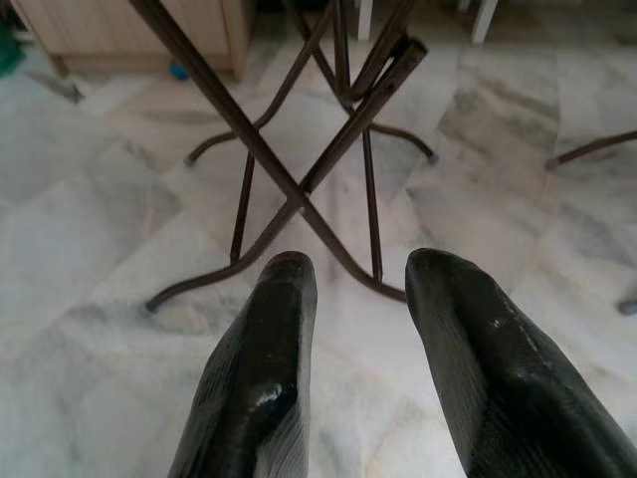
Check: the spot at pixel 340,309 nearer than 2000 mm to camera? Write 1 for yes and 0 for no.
1
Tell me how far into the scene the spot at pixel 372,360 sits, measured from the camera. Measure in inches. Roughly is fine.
29 in
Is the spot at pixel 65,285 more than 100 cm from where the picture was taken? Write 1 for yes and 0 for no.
0
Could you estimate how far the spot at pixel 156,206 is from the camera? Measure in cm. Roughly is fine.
95 cm
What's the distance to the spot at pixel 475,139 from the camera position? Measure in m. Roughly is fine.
1.09 m
